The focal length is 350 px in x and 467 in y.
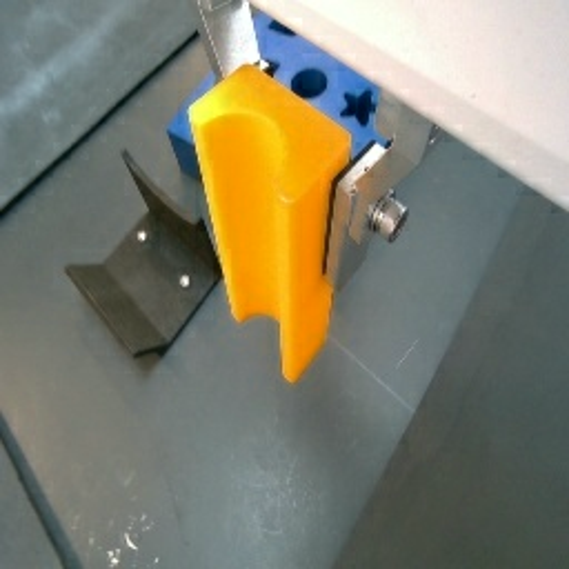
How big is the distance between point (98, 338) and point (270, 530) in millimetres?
223

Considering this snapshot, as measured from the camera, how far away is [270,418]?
303 millimetres

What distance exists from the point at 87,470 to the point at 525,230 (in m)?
0.43

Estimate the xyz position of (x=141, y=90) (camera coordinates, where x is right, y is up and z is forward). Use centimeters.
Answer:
(-20.4, 21.8, 51.3)

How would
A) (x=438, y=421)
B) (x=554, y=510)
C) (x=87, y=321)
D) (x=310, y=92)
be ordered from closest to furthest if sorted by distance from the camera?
(x=554, y=510)
(x=438, y=421)
(x=87, y=321)
(x=310, y=92)

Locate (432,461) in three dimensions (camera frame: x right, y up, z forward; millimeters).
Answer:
(109, -94, 243)

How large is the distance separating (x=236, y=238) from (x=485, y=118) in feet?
0.33

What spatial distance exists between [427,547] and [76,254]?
408 mm

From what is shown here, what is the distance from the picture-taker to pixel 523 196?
13.90 inches

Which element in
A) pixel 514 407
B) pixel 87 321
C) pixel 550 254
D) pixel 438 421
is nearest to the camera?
pixel 514 407

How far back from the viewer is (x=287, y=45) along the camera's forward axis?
1.403ft

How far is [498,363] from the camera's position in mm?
252

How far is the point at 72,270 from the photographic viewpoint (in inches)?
13.80

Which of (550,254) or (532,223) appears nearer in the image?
(550,254)

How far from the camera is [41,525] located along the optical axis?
281mm

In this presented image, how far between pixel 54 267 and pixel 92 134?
0.17 meters

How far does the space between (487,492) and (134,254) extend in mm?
357

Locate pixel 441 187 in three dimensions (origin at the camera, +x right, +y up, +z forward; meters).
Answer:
(0.178, 0.079, 0.377)

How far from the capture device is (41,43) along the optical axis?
1.503 feet

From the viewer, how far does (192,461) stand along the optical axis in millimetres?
297

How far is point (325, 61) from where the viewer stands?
0.41m

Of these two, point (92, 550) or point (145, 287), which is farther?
point (145, 287)

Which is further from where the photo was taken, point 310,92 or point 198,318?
point 310,92
